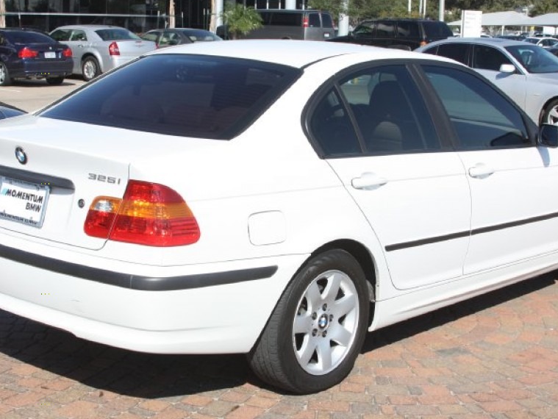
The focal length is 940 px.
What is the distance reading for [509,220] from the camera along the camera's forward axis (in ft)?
18.6

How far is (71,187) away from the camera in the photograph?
418cm

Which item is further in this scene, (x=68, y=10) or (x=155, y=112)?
(x=68, y=10)

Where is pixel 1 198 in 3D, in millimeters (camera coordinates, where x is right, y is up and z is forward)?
(-1327, 55, 4492)

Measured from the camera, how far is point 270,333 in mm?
4321

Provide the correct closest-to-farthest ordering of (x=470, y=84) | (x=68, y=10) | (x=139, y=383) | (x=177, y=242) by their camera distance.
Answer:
(x=177, y=242), (x=139, y=383), (x=470, y=84), (x=68, y=10)

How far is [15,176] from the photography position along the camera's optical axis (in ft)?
14.5

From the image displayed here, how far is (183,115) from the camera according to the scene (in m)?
4.64

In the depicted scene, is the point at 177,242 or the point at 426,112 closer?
the point at 177,242

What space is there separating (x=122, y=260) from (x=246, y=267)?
0.54m

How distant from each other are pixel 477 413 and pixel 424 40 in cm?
2348

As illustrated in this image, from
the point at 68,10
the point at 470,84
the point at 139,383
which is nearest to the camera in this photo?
the point at 139,383

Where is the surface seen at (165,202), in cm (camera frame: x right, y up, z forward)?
(-48, 3, 397)

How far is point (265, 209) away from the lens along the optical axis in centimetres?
422

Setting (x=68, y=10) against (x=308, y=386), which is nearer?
(x=308, y=386)

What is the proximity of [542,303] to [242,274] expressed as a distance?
117 inches

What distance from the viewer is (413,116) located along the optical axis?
17.3 feet

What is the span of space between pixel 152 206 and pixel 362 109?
1.56 m

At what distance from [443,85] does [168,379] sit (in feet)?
7.90

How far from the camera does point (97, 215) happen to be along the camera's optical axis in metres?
4.08

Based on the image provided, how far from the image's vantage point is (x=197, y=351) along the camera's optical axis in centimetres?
415

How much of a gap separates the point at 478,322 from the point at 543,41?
143ft

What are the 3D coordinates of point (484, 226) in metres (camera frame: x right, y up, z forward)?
(1.19, -0.10, 5.46)
